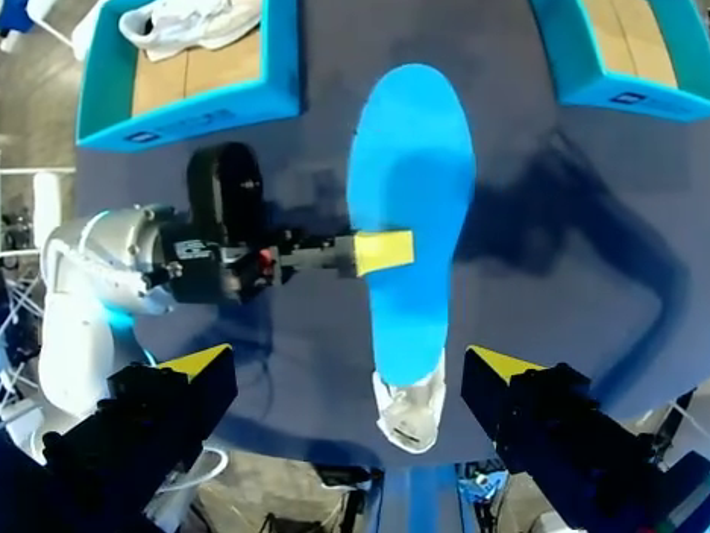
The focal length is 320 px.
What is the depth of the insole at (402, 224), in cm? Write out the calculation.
Physical size: about 7.6 cm
Edge pixels: (351, 224), (461, 224)
Size in pixels = 461 - 351 = 110 px
Distance from the camera = focal length * physical size / size in pixels = 320 * 7.6 / 110 = 22.1 cm
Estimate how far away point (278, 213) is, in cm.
47.8
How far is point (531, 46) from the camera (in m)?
0.391
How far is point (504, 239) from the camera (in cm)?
43.4
